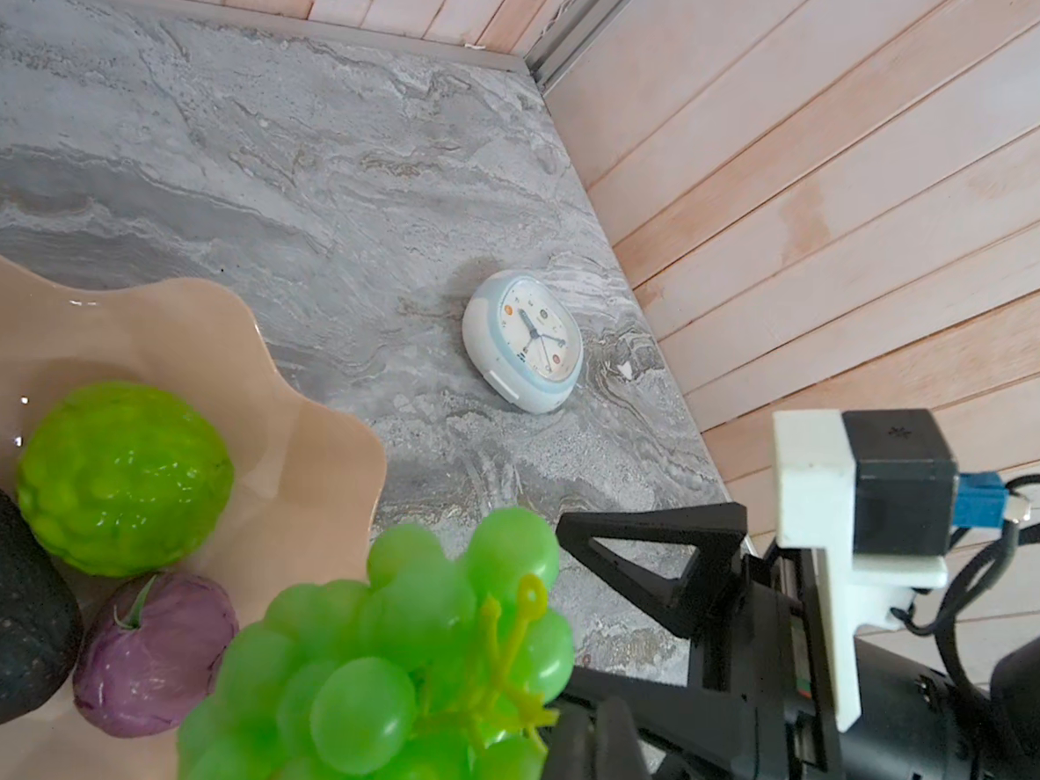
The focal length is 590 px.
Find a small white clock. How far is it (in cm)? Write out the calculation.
Location: (527, 341)
Endpoints: (478, 286), (569, 398)
Size in the image = √((569 - 478)² + (398 - 286)²) = 144 px
Real size ≈ 10.4 cm
Distance = focal length · real size / size in the image = 590 · 10.4 / 144 = 42.6 cm
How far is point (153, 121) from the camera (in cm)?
33.9
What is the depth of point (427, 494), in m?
0.386
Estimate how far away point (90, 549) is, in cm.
20.5
